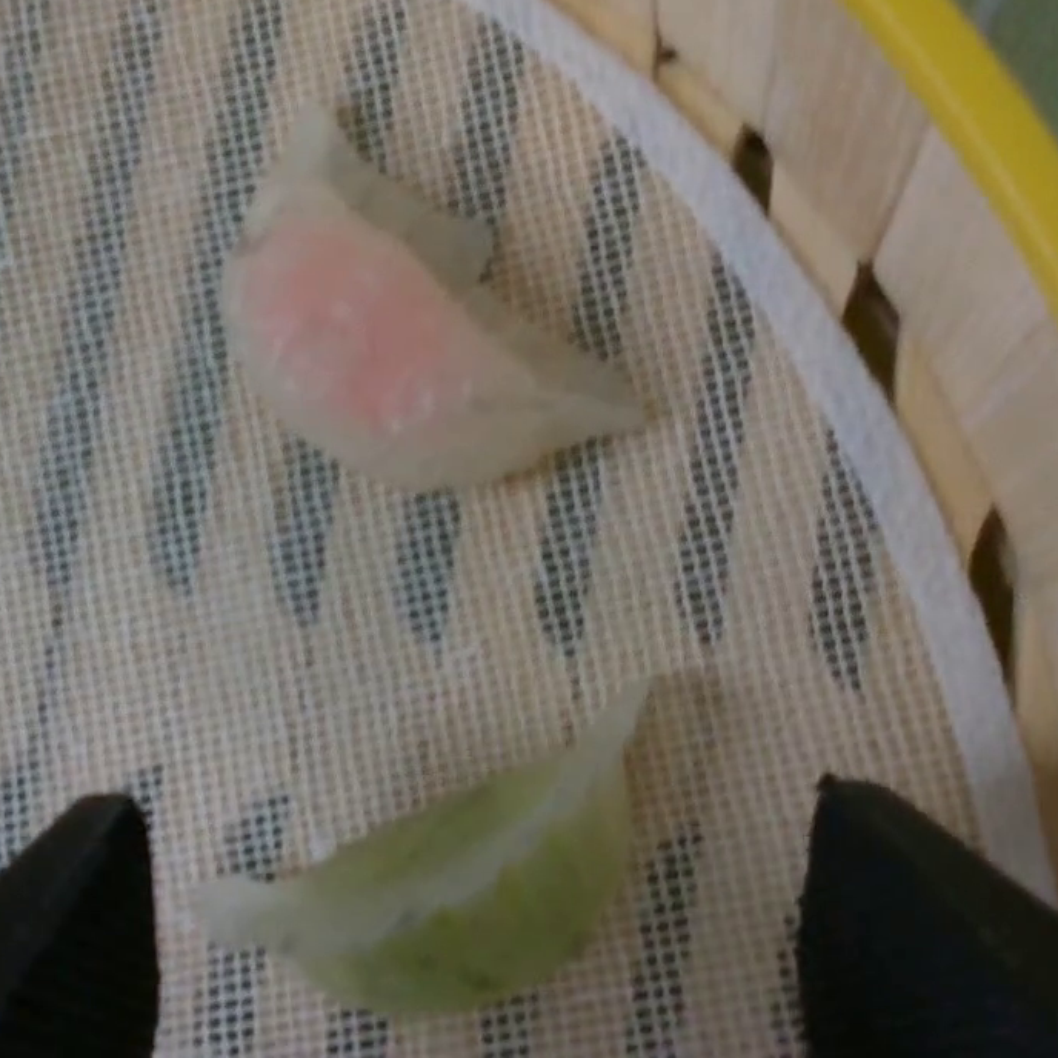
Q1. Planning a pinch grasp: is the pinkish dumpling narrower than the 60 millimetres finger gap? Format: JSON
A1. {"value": true}

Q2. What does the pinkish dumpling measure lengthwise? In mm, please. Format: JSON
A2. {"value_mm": 40}

